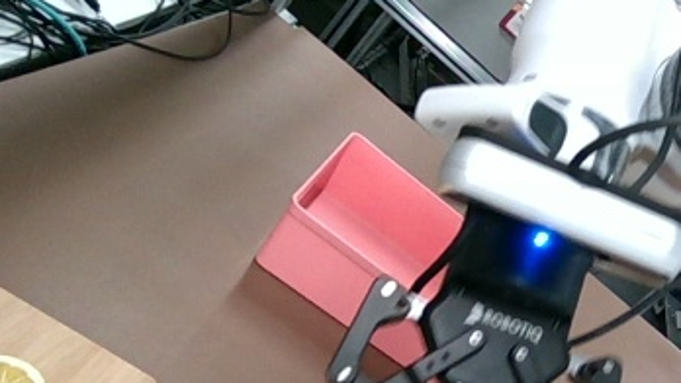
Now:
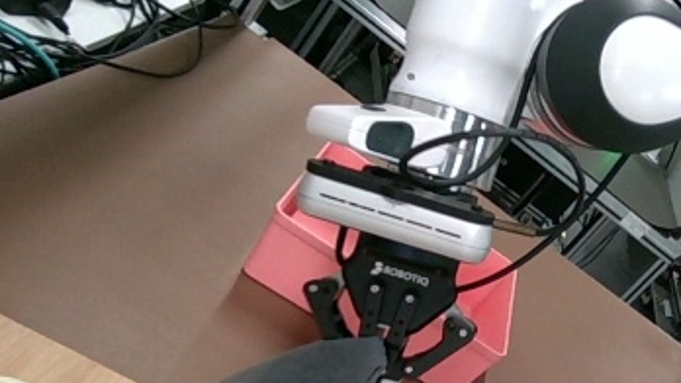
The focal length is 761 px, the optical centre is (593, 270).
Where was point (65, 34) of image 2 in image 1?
[95, 11]
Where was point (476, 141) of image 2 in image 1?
moved
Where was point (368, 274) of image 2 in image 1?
moved
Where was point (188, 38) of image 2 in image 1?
[218, 22]
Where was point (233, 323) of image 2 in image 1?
[242, 313]
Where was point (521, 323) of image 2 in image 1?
hidden
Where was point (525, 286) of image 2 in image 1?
hidden
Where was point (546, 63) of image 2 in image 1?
moved
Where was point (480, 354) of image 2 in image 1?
hidden
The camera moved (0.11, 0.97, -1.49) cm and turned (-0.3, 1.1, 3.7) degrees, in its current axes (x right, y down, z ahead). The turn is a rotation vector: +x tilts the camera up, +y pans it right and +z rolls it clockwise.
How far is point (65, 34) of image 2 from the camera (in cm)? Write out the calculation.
In image 1: (95, 11)
Lens distortion: small
Corrected for the turn = (95, 11) rotated by (0.3, -1.1, -3.7) degrees = (57, 37)
Shift in x = 57 − 65 = -8 px, too small to triangulate
Estimated depth ≈ 101.0 cm
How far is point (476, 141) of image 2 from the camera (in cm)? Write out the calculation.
In image 1: it moved, so can't triangulate
Estimated depth ≈ 55.0 cm
